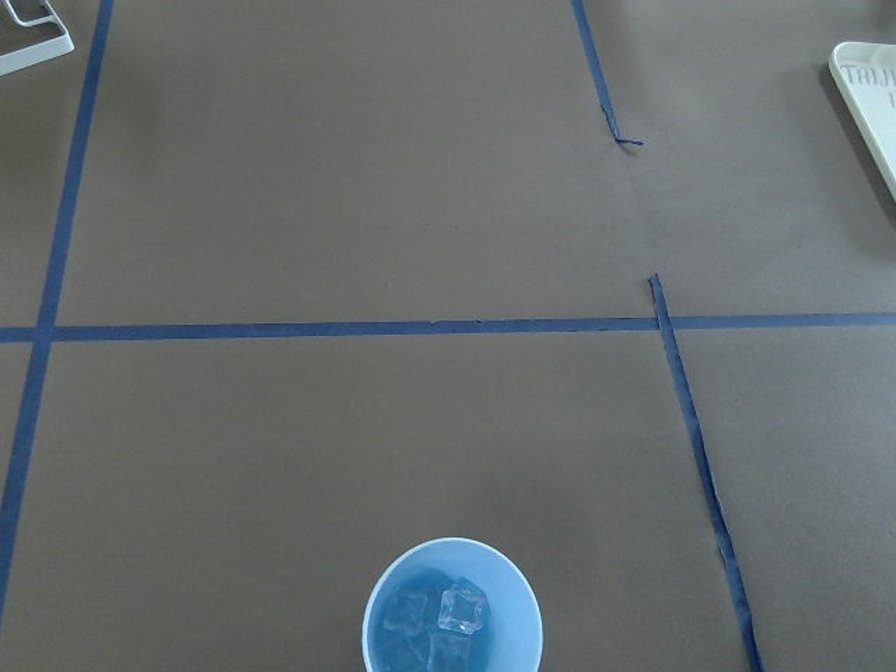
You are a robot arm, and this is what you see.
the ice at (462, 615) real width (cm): 2.2
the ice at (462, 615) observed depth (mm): 328
